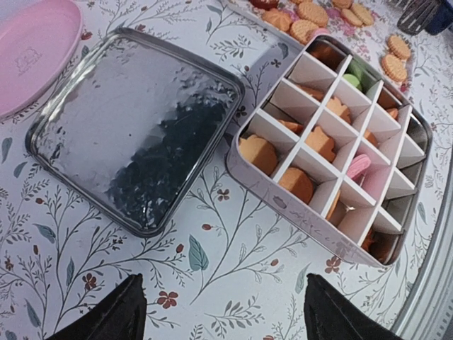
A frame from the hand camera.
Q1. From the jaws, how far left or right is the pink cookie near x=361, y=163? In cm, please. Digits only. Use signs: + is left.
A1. -12.4

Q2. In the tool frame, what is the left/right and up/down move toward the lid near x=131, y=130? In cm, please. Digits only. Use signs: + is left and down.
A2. 9.2, -2.4

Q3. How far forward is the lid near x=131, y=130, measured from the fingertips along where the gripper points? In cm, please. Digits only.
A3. 15.2

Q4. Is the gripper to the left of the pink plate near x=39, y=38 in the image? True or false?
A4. false

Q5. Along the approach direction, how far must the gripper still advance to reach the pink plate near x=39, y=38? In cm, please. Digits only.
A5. 22.6

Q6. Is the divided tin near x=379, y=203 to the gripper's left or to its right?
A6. right

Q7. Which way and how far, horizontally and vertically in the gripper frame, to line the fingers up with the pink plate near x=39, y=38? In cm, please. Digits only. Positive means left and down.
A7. 25.9, -14.7

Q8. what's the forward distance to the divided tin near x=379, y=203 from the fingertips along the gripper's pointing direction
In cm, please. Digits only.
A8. 8.6

